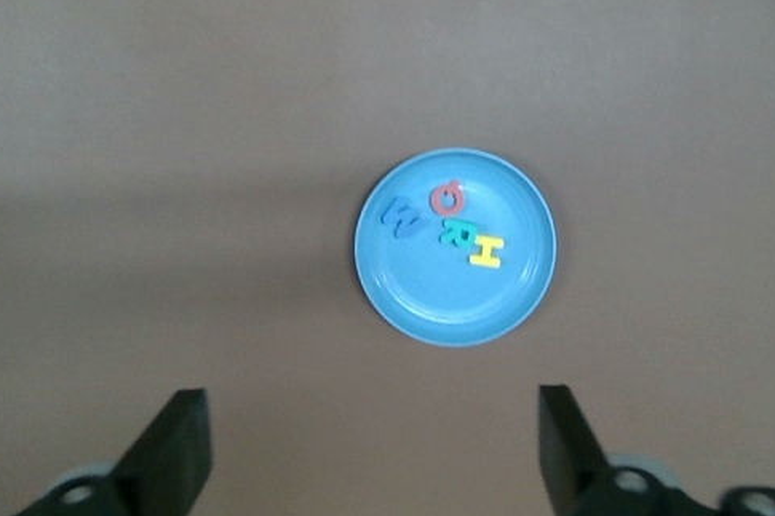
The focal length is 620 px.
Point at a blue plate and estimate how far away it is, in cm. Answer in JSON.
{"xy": [456, 243], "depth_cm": 61.8}
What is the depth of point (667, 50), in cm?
60.7
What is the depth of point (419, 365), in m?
0.64
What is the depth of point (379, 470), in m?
0.65
